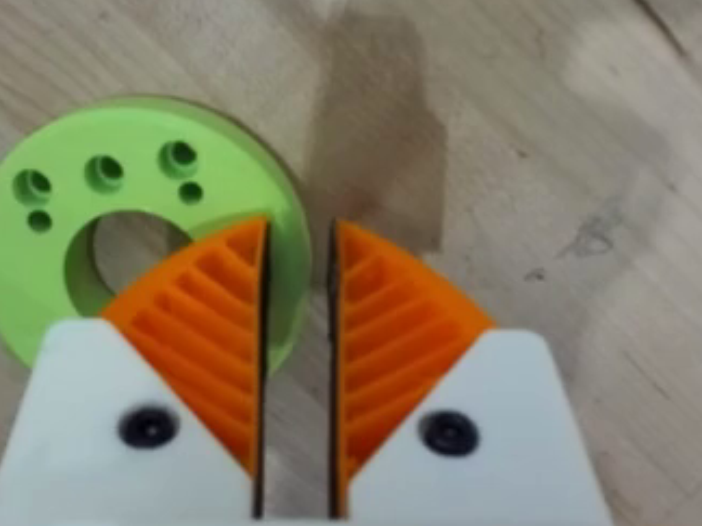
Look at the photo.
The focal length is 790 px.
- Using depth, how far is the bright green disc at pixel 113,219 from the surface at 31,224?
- 23 millimeters.
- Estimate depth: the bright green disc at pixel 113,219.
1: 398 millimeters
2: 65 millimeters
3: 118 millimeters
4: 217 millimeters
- 4
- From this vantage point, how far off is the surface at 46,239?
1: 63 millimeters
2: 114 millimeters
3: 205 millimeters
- 3
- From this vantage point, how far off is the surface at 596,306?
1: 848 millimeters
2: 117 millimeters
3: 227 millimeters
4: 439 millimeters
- 3
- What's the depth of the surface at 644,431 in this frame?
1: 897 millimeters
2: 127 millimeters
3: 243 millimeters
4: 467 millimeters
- 3
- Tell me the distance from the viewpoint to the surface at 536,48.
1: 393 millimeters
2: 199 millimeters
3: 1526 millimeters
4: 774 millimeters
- 2
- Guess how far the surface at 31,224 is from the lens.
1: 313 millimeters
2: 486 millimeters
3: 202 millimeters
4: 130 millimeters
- 3
